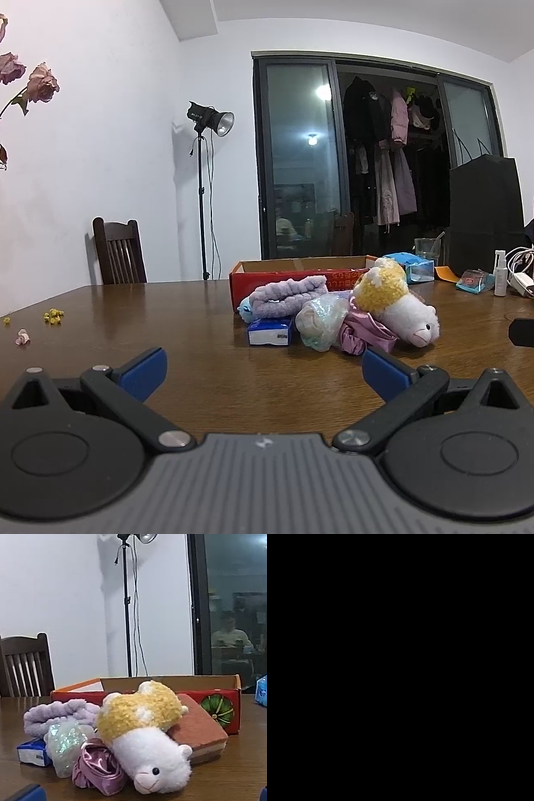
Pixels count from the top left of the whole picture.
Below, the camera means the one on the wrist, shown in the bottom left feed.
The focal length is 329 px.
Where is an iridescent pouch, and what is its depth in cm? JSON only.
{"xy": [65, 746], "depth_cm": 35.8}
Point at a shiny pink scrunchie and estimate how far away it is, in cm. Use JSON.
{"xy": [96, 768], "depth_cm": 32.2}
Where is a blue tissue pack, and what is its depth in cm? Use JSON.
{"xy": [32, 750], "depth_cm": 40.9}
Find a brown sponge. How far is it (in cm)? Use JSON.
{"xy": [200, 737], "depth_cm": 39.3}
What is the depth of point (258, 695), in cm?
73.5
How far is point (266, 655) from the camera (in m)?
2.215
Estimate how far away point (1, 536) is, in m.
1.124
